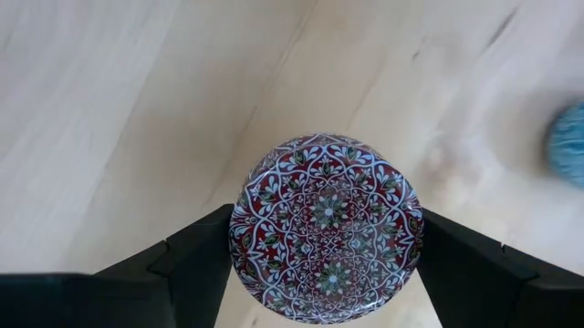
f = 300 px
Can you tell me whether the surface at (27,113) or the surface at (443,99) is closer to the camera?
the surface at (27,113)
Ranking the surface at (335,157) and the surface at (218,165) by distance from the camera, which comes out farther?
the surface at (218,165)
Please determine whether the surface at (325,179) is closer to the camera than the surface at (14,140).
yes
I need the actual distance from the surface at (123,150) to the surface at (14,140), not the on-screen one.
about 1.6 inches
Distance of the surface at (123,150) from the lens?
about 5.1 inches
